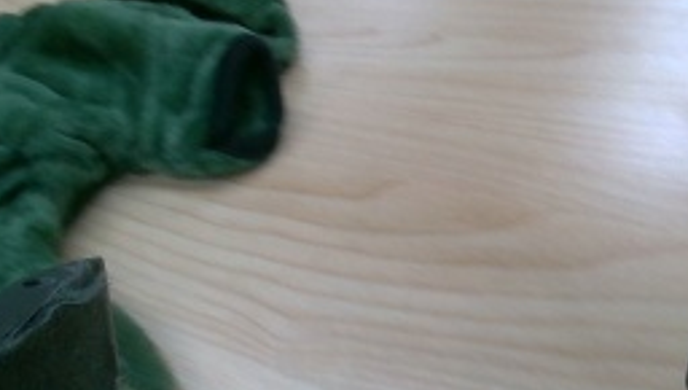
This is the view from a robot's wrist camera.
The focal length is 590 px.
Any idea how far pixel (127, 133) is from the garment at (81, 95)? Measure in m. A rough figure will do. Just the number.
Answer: 0.04
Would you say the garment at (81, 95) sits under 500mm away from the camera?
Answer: Yes
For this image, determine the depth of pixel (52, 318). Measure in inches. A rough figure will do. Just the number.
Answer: 3
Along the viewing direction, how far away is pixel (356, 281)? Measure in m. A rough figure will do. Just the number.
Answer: 0.19
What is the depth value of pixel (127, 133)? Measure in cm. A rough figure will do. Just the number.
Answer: 24
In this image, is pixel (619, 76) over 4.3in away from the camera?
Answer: Yes
